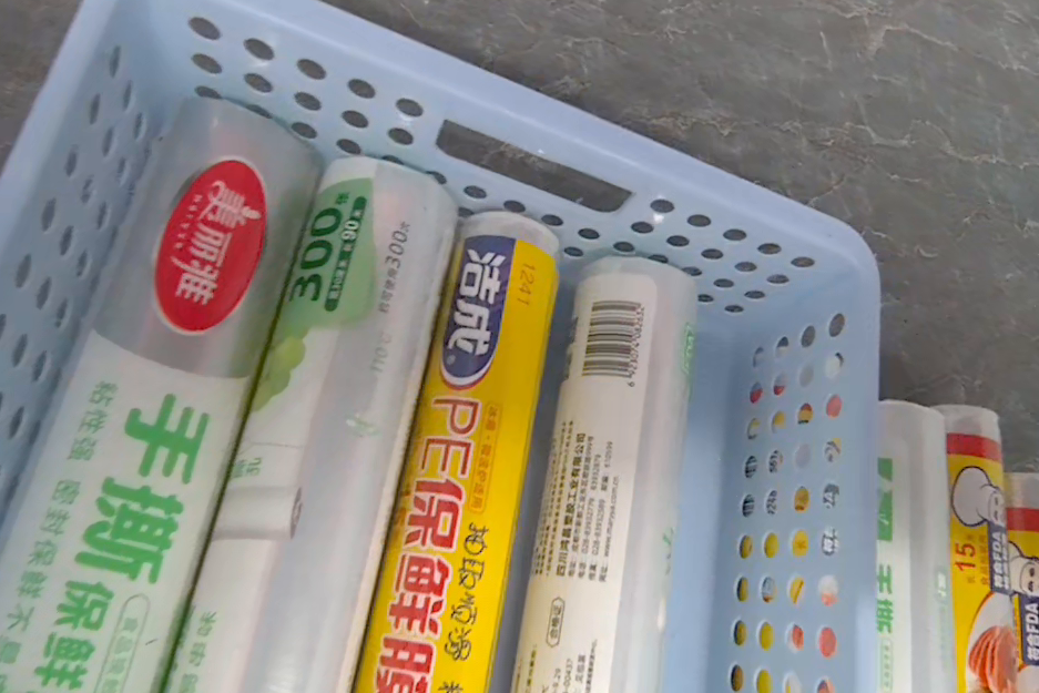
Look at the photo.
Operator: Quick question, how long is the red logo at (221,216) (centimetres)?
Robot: 5.1 cm
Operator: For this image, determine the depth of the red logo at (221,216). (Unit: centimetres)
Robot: 21.9 cm
